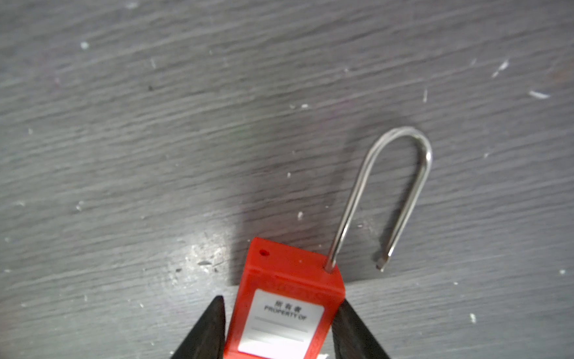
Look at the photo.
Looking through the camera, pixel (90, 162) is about 8.6 centimetres away.
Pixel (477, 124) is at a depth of 8.4 centimetres.
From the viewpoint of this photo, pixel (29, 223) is 9.4 centimetres away.
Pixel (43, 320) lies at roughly 11.1 centimetres from the camera.
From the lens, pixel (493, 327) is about 11.4 centimetres away.
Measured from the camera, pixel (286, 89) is 7.9 centimetres away.
